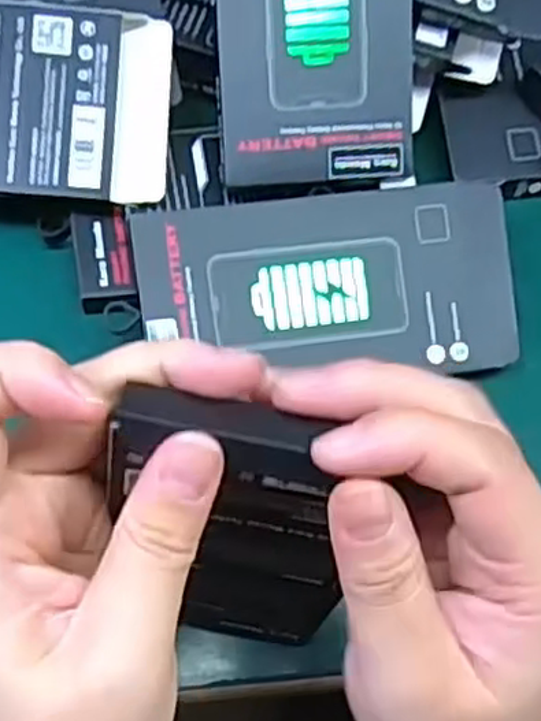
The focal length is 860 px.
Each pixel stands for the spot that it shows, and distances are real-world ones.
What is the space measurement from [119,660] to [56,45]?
0.273 meters

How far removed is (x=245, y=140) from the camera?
36.7 centimetres

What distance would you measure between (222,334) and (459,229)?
0.349 feet

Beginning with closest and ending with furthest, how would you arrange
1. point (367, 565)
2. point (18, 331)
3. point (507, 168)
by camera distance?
point (367, 565) → point (18, 331) → point (507, 168)

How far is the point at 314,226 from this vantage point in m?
0.366

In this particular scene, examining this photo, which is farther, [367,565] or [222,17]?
[222,17]

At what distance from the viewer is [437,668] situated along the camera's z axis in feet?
0.673

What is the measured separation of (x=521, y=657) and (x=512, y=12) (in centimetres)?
28.0

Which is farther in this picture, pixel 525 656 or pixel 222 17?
pixel 222 17

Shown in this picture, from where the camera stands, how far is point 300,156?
14.61 inches

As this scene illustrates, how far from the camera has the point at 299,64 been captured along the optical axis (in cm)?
37.1

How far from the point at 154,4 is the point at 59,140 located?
0.075 metres

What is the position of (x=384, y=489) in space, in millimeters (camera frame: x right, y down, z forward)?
(26, 31, 199)

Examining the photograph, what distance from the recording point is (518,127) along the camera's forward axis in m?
0.415

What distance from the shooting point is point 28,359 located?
185 millimetres

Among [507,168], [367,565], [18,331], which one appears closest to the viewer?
[367,565]

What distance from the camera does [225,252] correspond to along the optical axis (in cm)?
35.5

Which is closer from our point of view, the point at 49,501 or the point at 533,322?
the point at 49,501

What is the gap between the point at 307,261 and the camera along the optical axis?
0.359 m

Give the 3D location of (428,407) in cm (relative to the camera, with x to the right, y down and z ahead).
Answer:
(3.6, 1.2, 20.7)

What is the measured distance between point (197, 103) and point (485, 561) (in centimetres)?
26.2

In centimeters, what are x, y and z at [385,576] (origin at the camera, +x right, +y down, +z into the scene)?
(2.7, 5.2, 20.1)

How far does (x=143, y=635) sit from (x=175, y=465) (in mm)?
40
